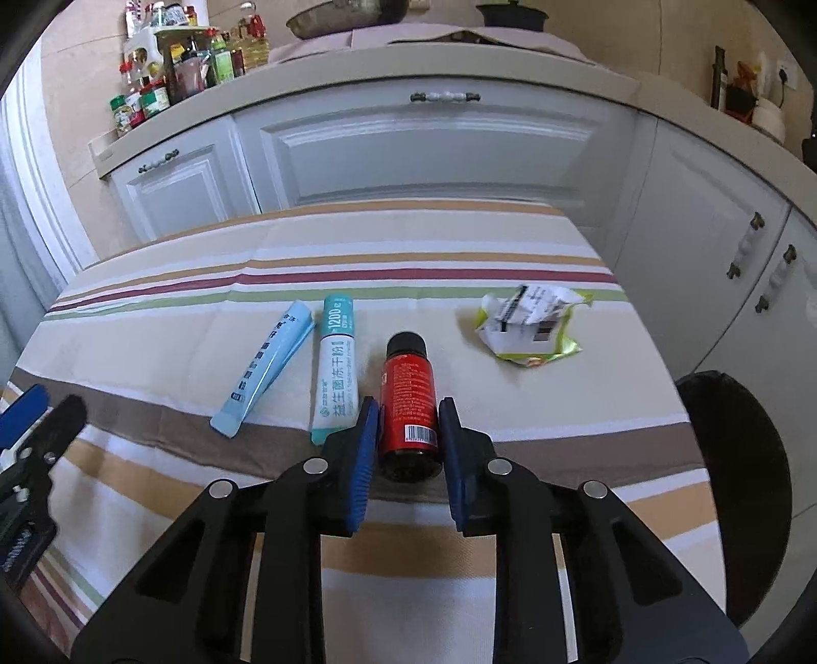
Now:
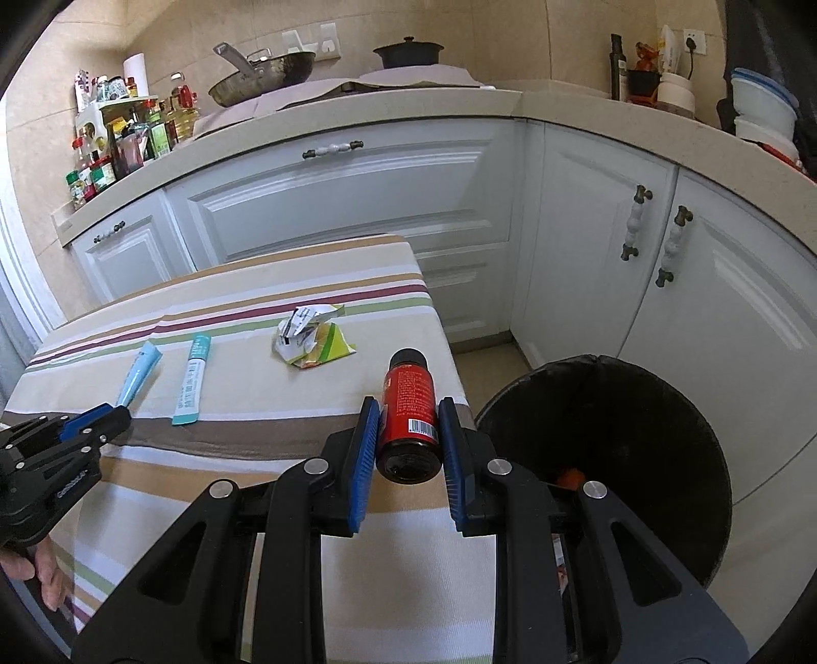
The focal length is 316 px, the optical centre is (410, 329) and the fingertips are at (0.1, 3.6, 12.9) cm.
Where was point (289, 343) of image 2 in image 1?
[506, 330]
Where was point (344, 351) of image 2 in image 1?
[568, 349]
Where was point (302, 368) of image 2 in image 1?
[524, 367]
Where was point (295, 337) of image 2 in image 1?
[523, 325]
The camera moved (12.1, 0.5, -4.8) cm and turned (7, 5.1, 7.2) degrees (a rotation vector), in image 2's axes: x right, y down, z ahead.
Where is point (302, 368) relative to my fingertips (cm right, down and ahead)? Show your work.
Match in image 1: (524, 367)
Lens distortion: small
With the camera's turn undone = (524, 367) rotated by (-7, -5.1, -7.2) degrees = (501, 392)
Shift in x = 501 − 302 = 199 px
Pixels from centre = 501 − 410 = 91 px
Depth = (focal length × move right − pixels from centre × move ahead) ÷ shift = (316 × 12.1 − 91 × (-4.8)) ÷ 199 = (3823.6 − (-436.8)) ÷ 199 = 4260.4 ÷ 199 = 21.4 cm
Right of the camera ≈ -7.7 cm
Down from the camera ≈ 2.8 cm
From the fingertips = (right, down, depth) − fingertips = (-7.7, 2.8, 21.4) − (0.1, 3.6, 12.9) = (-7.8, -0.8, 8.5) cm
If I closed now, would that point be between the fingertips? no
